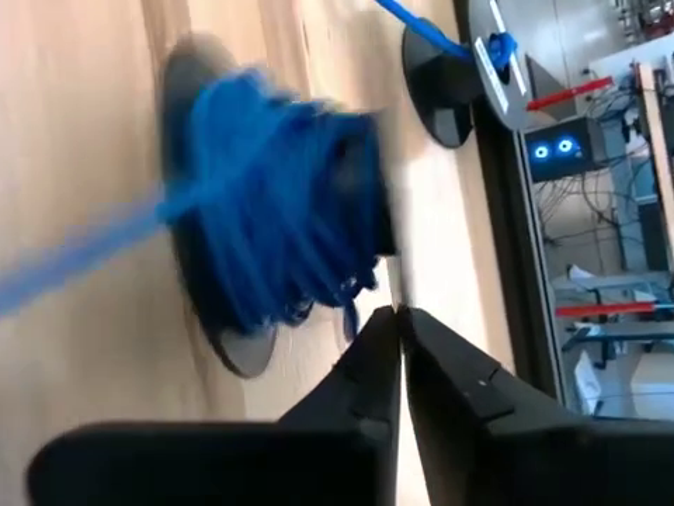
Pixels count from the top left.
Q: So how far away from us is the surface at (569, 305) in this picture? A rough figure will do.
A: ~118 inches
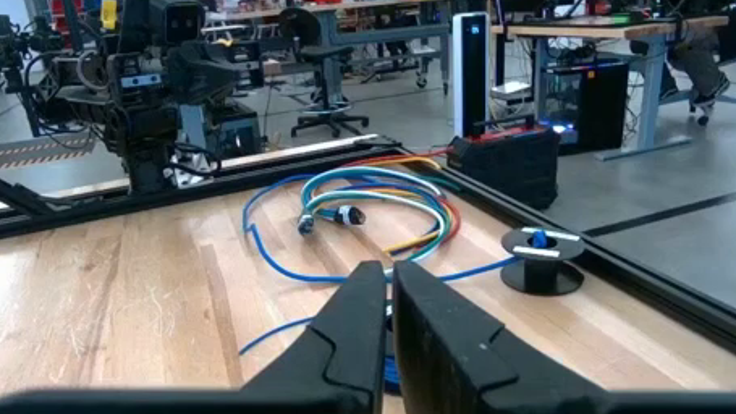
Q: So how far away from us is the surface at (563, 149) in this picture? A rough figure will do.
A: ~132 inches
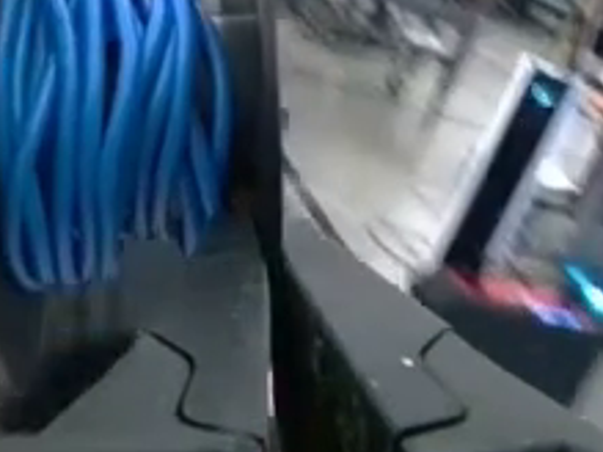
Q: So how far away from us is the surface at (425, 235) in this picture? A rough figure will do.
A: ~142 inches
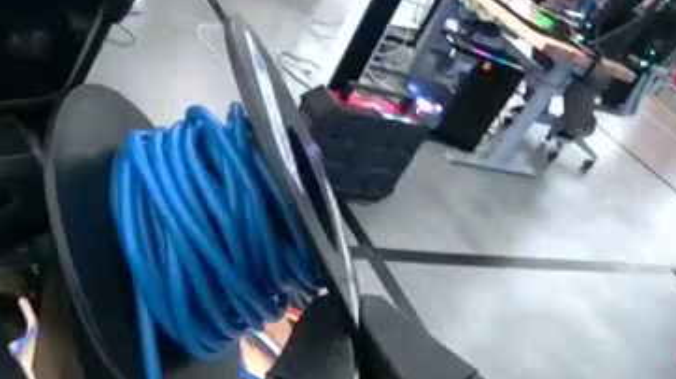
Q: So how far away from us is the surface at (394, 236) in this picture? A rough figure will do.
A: ~94 inches
